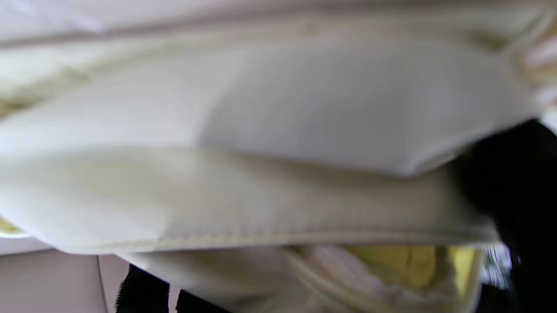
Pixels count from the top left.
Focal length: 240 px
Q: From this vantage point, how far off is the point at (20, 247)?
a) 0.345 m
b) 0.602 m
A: a
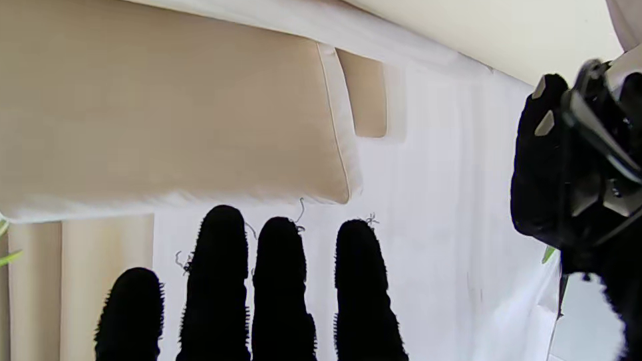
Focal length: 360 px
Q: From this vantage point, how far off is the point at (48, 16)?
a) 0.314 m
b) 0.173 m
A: a
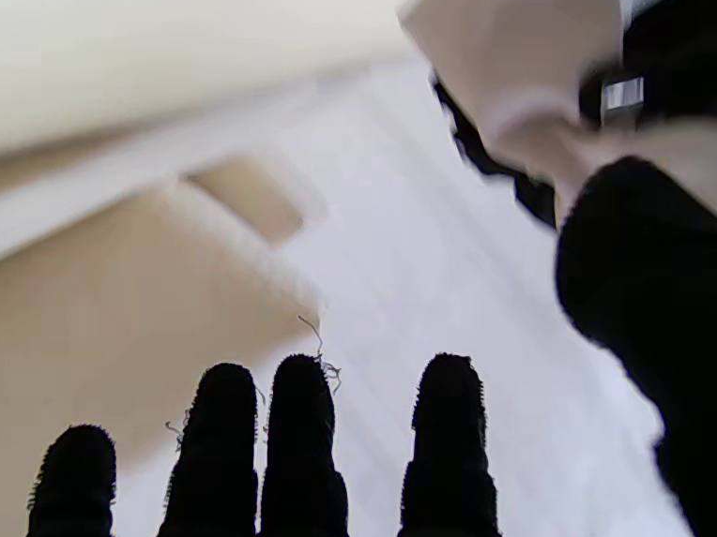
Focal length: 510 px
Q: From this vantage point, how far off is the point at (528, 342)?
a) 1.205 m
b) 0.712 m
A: b
